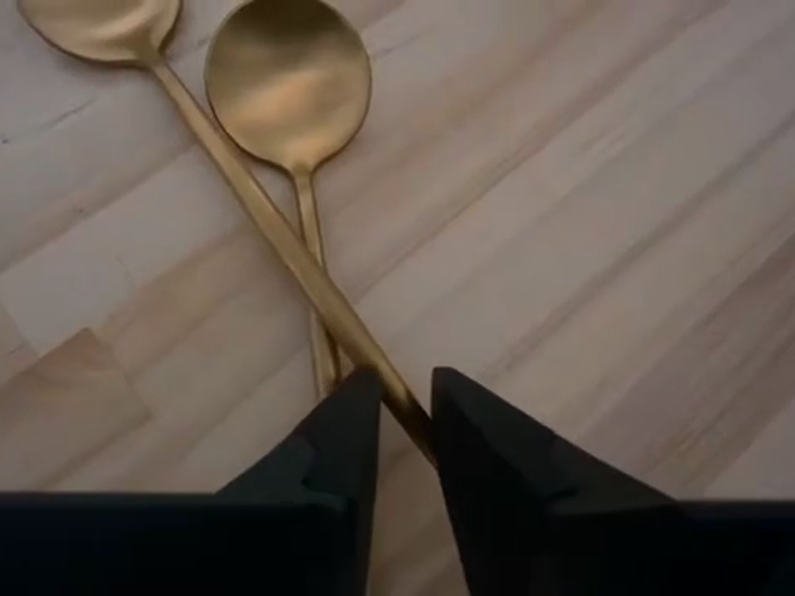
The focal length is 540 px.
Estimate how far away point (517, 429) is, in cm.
7.6
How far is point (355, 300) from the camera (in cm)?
12.2
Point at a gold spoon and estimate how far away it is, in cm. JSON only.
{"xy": [287, 72], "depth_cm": 12.7}
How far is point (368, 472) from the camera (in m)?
0.076
